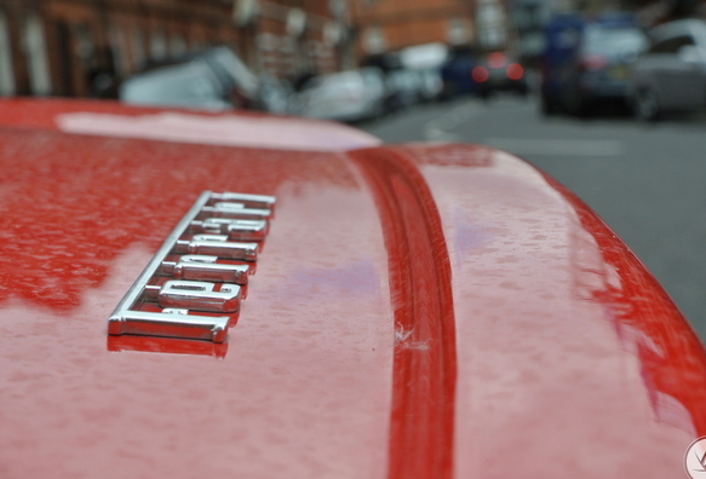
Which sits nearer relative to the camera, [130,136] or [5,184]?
[5,184]

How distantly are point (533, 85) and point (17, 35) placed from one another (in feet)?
98.8

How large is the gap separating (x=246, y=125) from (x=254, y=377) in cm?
166

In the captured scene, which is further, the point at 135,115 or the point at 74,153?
the point at 135,115

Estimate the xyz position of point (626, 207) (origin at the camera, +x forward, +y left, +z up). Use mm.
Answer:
(6230, -1778, 209)

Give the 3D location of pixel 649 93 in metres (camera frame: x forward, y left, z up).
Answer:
(13.60, -4.21, 2.07)

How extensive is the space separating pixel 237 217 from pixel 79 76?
23.2 m

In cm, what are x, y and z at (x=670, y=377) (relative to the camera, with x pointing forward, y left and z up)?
(76, -25, -11)

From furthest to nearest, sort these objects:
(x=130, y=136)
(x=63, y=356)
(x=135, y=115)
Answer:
(x=135, y=115), (x=130, y=136), (x=63, y=356)

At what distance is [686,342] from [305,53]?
4740 cm

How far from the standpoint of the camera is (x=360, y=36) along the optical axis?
238 ft

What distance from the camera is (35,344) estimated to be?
2.70ft

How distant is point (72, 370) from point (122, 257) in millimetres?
299

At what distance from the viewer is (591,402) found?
2.35 ft

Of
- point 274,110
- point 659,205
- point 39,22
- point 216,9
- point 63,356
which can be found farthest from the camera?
point 216,9

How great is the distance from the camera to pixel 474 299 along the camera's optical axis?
904mm

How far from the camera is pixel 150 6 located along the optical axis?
91.6 ft

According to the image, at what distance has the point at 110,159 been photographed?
1.58 meters

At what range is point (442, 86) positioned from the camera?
39.3 m

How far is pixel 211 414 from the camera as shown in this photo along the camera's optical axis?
73cm

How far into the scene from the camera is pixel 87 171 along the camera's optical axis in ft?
4.79

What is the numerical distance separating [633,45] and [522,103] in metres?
14.2
